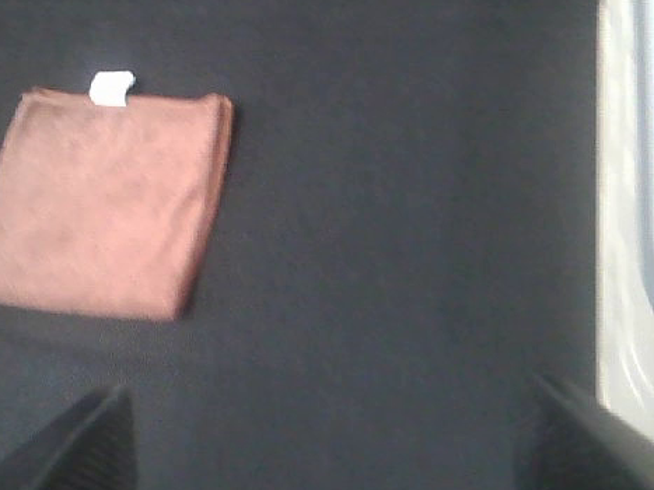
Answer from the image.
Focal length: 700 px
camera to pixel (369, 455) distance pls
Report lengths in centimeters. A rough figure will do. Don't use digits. Forty centimetres
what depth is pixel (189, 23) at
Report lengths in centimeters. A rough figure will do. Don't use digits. Fifty-six centimetres
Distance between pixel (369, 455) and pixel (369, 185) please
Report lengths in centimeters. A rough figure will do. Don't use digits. Eighteen centimetres
